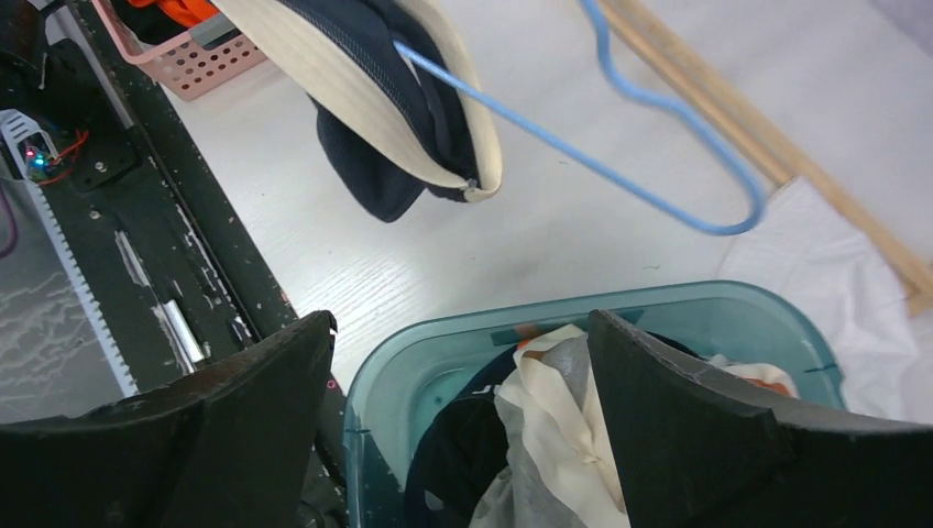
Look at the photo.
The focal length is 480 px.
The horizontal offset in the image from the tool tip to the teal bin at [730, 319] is 0.215 metres right.
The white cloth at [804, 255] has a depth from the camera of 0.422 metres.
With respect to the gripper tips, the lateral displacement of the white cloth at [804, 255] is 0.306 metres right.
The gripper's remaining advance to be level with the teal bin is 0.125 metres.
